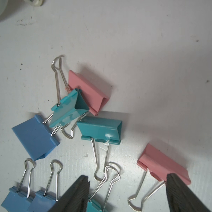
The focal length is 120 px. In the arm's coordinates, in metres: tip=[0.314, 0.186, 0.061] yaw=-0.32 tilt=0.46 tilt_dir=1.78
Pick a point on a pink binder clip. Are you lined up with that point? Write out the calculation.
Pink binder clip: pixel (164, 165)
Spot straight below the gripper: (131, 153)
Error right in the image ≈ 0.034 m
Error up in the image ≈ -0.002 m
Image right, in the arm's axes = (cos(yaw), sin(yaw)) = (cos(-0.32), sin(-0.32)) = (0.949, -0.315)
Image up, in the arm's axes = (-sin(yaw), cos(yaw)) = (0.315, 0.949)
Move = error right × image right + error up × image up = 0.034 × (0.949, -0.315) + (-0.002) × (0.315, 0.949) = (0.032, -0.013) m
New position = tip + move = (0.314, 0.186) + (0.032, -0.013) = (0.346, 0.173) m
Distance to move = √(0.032² + (-0.013)²) = 0.035 m
Lined up (within 0.02 m)? 0.035 ≥ 0.02, so no
